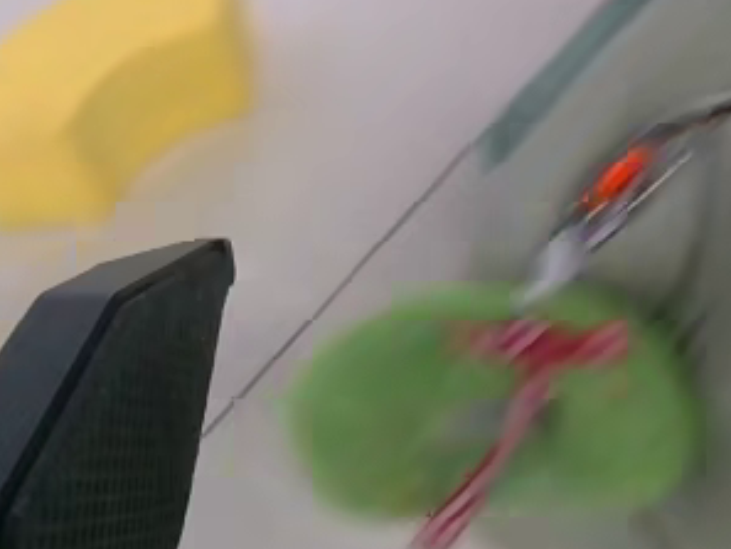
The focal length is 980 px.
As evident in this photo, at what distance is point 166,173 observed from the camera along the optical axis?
1.241ft

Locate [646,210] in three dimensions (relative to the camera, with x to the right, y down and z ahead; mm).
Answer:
(52, -12, 174)

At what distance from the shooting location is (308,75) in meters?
0.402

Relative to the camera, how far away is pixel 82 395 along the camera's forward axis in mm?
71

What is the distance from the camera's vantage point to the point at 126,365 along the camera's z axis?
3.07 inches

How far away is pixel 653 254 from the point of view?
6.91 inches

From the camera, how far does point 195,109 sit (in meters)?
0.381

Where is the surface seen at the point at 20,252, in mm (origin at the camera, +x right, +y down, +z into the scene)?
(-123, -9, 364)

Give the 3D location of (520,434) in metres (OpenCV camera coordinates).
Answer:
(0.027, 0.028, 0.169)

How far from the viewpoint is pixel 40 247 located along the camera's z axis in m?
0.363

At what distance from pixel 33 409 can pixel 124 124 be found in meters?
0.306

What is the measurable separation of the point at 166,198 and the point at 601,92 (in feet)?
0.713

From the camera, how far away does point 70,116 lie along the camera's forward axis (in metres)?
0.338

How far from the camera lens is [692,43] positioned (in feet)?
0.621
